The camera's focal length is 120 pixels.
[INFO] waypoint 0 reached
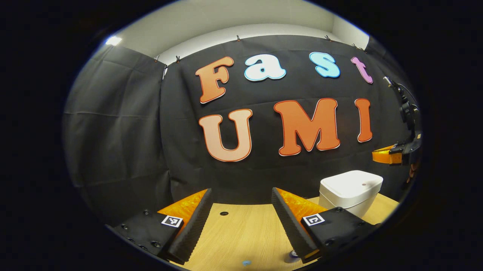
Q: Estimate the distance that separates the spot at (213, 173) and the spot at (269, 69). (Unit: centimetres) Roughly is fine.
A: 75
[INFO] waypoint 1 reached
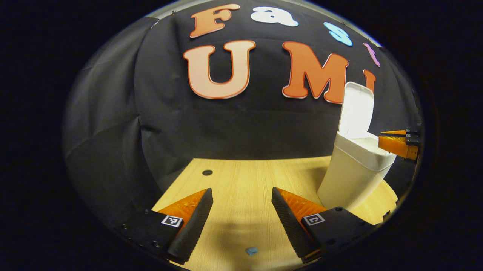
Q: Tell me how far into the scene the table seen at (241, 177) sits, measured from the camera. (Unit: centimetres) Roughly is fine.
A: 46
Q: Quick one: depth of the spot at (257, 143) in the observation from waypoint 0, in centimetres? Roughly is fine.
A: 59
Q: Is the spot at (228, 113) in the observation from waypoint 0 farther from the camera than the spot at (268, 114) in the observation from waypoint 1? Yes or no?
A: Yes
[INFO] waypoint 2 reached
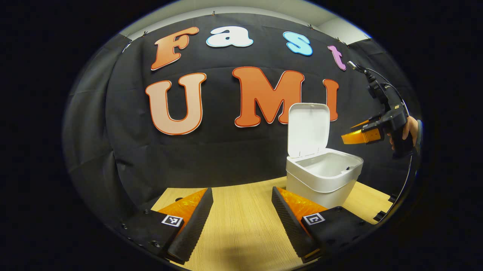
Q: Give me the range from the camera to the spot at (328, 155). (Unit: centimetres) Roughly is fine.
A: 38
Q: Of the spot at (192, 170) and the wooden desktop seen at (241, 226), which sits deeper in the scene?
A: spot at (192, 170)
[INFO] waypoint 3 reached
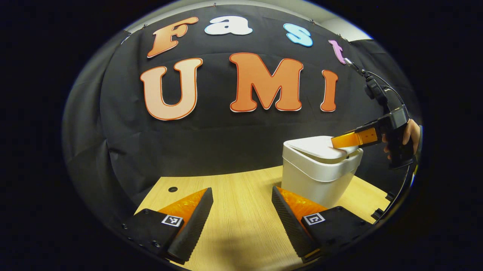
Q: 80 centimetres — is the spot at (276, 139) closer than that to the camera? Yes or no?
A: Yes
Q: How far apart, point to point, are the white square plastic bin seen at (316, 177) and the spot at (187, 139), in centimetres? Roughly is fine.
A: 52
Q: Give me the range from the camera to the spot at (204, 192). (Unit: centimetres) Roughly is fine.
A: 12
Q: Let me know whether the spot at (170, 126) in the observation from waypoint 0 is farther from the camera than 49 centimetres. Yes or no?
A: Yes
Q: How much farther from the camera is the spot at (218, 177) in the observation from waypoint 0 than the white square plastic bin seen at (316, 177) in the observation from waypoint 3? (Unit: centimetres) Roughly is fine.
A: 43
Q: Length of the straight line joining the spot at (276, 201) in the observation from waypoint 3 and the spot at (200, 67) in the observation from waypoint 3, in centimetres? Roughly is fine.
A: 55
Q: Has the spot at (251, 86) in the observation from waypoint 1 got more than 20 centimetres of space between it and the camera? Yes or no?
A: Yes
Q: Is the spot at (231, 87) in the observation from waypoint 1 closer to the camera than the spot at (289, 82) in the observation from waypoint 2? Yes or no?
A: Yes
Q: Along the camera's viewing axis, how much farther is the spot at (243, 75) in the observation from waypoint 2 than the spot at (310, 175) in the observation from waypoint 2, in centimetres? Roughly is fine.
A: 23
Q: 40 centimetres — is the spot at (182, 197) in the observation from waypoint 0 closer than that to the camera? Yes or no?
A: No
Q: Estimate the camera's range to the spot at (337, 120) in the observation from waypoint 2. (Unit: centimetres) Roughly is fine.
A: 64
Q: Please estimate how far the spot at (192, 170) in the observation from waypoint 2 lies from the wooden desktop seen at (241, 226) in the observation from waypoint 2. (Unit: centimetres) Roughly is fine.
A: 39
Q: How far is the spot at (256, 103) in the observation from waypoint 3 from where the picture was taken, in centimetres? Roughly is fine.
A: 52
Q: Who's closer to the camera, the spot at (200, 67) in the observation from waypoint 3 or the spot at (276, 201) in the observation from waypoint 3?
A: spot at (276, 201) in the observation from waypoint 3
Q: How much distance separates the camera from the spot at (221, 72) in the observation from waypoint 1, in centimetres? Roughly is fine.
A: 41
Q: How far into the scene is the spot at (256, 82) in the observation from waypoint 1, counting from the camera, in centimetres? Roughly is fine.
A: 42
